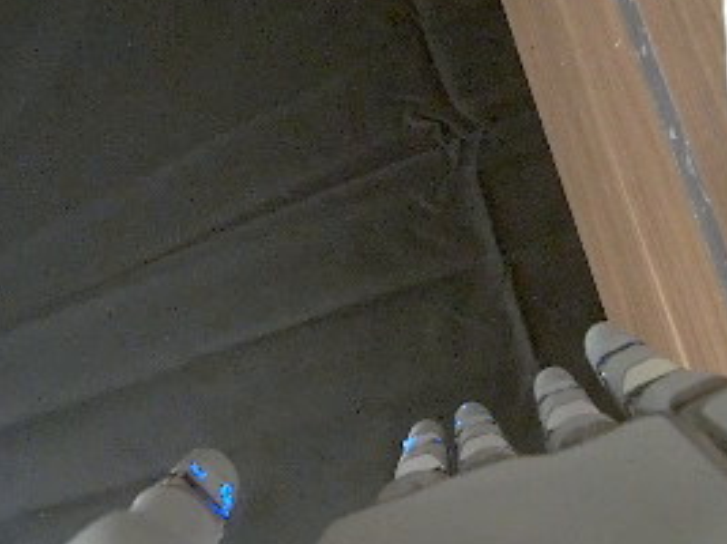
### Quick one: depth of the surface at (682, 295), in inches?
I'd say 12 inches.

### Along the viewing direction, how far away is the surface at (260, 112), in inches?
Depth: 24 inches.

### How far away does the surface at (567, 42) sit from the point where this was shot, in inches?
15 inches.

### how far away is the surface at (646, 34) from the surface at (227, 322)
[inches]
Best guess: 17 inches.

